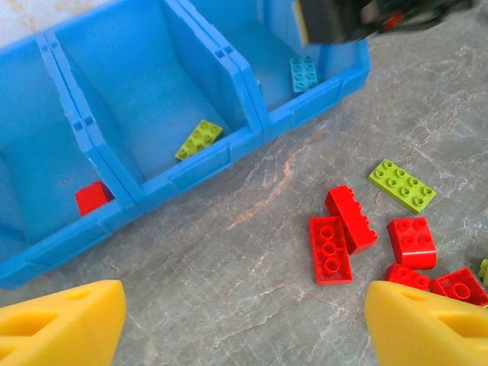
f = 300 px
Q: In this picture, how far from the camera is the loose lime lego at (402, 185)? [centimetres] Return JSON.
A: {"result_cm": 32.6}
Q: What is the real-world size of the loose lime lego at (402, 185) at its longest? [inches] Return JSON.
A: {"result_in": 2.5}
